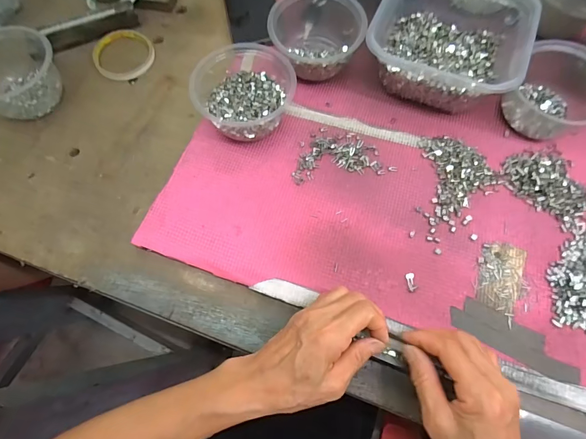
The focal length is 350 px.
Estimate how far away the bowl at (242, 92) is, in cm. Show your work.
Opposite edges: (188, 89), (295, 89)
Physical size ≈ 12.7 cm
Apparent size = 295 - 188 = 107 px
Depth = focal length × physical size / apparent size = 350 × 12.7 / 107 = 41.5 cm
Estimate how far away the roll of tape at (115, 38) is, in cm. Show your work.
Opposite edges: (92, 55), (155, 55)
Physical size ≈ 8.9 cm
Apparent size = 155 - 92 = 63 px
Depth = focal length × physical size / apparent size = 350 × 8.9 / 63 = 49.4 cm
